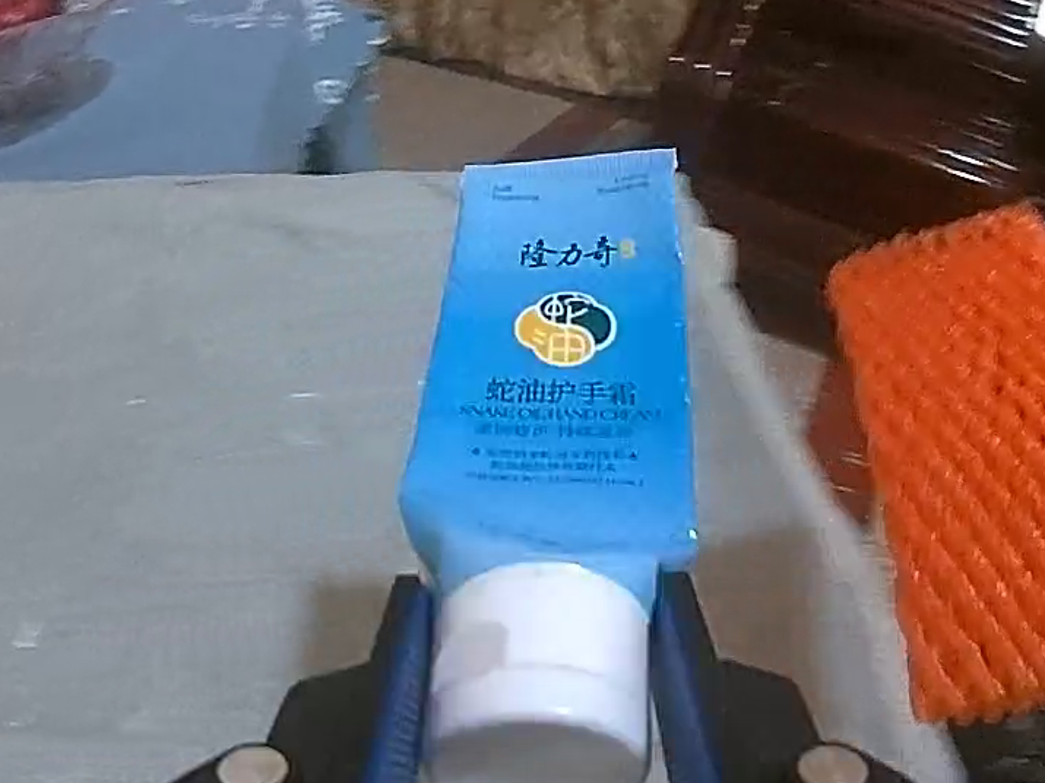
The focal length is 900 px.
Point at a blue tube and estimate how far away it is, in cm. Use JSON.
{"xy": [547, 500], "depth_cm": 12.8}
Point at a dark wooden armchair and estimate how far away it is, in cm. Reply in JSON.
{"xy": [912, 46], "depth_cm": 158.0}
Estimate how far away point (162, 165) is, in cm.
53.5
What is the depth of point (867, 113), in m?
1.302
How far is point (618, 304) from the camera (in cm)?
16.1
